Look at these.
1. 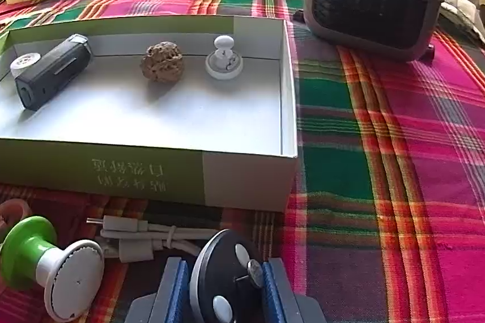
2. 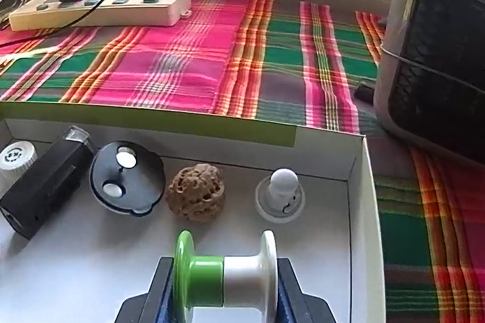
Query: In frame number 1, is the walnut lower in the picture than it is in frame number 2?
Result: no
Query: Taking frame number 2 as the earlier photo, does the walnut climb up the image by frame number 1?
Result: yes
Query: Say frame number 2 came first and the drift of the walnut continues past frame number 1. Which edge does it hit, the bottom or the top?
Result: the top
